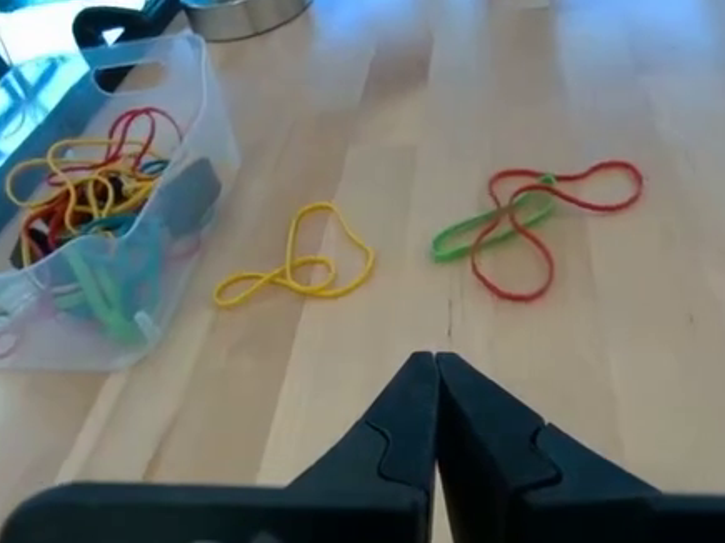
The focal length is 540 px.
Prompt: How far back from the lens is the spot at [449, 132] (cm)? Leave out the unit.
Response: 34.4

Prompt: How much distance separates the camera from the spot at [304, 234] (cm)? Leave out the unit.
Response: 30.5

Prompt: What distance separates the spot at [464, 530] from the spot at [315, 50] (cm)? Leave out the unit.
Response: 44.3

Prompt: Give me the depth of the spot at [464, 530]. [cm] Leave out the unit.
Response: 8.2

